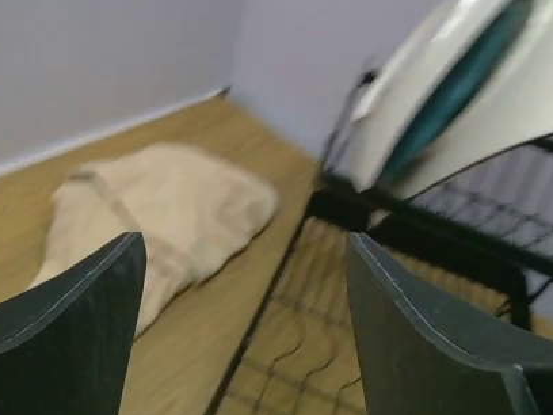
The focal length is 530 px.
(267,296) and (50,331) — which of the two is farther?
(267,296)

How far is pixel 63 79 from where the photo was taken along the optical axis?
2.205ft

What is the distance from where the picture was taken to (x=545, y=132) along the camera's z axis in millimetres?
299

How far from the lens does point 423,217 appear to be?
15.76 inches

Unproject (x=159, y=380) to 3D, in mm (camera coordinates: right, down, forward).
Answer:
(-113, 166, 518)

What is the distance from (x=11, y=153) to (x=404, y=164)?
52.6 centimetres

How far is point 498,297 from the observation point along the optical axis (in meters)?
0.680

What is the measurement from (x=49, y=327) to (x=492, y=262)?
0.645m

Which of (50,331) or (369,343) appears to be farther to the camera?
(369,343)

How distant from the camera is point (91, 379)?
0.344ft

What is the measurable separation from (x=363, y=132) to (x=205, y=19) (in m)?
0.501

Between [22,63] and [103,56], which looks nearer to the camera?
[22,63]

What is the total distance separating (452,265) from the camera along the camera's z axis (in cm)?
67.1

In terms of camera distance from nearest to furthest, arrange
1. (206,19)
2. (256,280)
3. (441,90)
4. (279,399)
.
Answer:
(441,90) → (279,399) → (256,280) → (206,19)

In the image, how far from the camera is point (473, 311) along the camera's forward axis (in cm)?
9.1

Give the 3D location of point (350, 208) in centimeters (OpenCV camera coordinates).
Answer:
(9.4, 0.0, 68.0)

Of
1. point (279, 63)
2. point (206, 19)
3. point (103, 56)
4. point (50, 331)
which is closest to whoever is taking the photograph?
point (50, 331)

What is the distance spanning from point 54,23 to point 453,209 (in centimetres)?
58.8

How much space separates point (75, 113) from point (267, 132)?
1.010 feet

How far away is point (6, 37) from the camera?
0.580m

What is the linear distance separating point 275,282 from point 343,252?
4.52 inches

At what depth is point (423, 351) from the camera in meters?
0.078

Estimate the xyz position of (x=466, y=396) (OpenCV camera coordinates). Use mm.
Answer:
(22, 21, 61)
